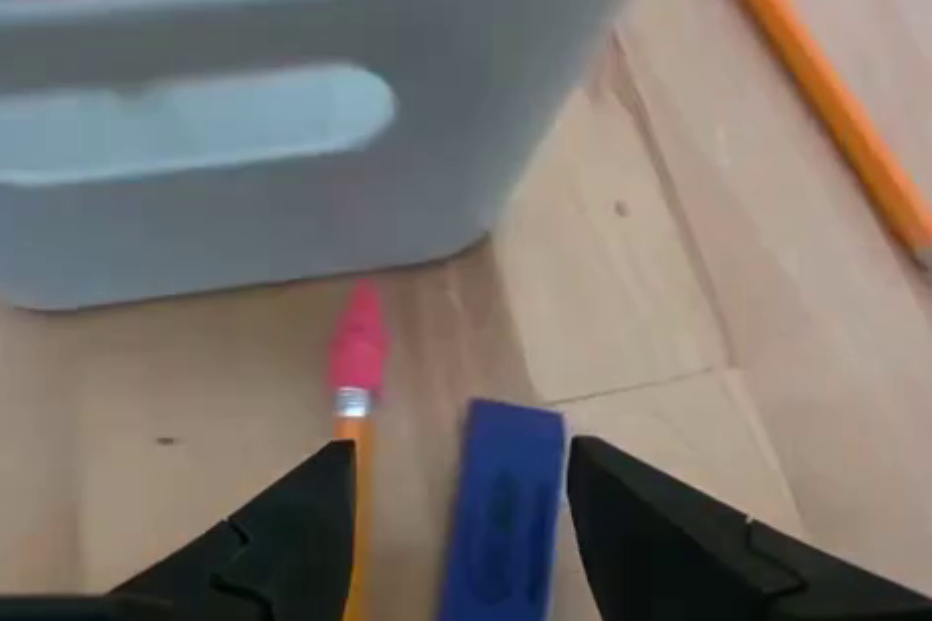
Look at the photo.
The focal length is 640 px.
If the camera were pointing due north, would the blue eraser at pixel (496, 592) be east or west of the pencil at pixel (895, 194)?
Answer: West.
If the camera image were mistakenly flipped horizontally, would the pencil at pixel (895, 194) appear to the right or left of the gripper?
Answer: Left.
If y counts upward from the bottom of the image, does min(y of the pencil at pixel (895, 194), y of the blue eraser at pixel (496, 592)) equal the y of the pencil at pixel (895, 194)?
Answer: No.
